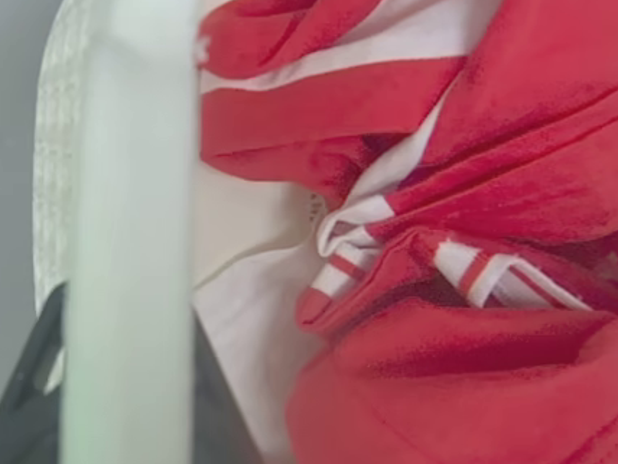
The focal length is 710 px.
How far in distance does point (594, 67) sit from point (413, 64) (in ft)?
0.17

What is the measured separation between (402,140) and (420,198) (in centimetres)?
2.0

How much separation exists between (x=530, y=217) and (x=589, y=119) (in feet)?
0.11

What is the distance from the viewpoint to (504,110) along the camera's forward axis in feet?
0.74

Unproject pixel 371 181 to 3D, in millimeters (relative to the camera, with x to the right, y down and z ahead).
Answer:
(19, -16, 239)

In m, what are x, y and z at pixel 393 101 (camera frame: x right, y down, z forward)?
(0.025, -0.040, 0.230)

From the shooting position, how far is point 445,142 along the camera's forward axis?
230 mm

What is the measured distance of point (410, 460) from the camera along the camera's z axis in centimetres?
20.9

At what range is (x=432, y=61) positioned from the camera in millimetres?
226

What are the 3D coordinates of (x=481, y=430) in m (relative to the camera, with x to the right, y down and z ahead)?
(0.047, 0.056, 0.212)

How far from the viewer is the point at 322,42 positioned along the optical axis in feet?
0.79

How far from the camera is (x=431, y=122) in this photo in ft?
0.75

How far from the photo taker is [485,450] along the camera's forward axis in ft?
0.70

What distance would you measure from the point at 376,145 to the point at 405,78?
29 millimetres

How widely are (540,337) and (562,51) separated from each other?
8.2cm

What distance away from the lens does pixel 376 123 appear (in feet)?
0.76

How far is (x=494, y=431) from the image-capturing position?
0.21m
